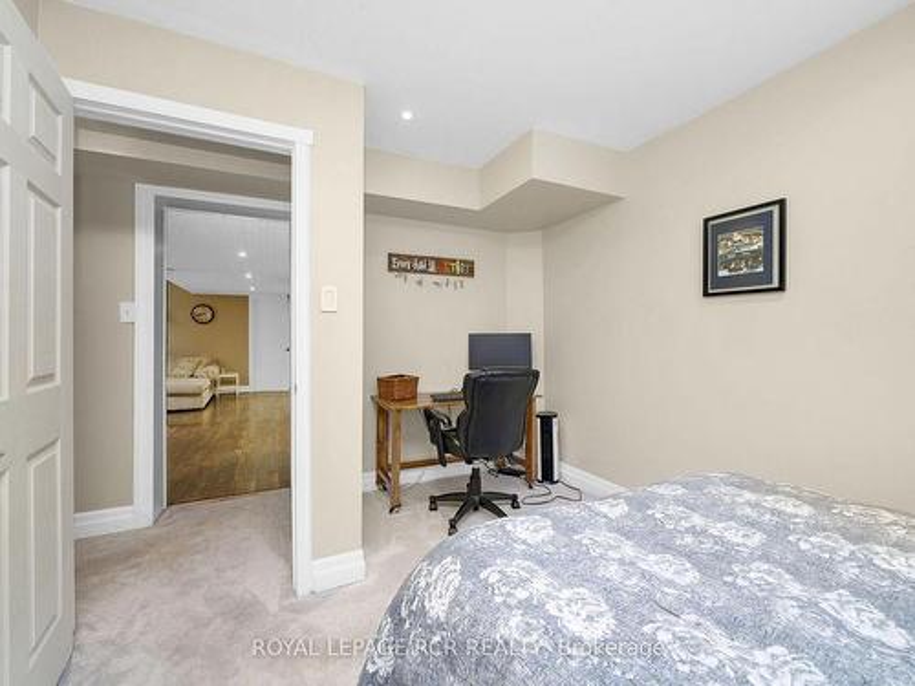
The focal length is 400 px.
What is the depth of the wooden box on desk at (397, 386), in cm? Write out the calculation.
Edge pixels: (376, 386), (418, 386)
Actual size: about 30.5 cm
Size in pixels = 418 - 376 = 42 px
Depth = focal length * actual size / size in pixels = 400 * 30.5 / 42 = 290.5 cm
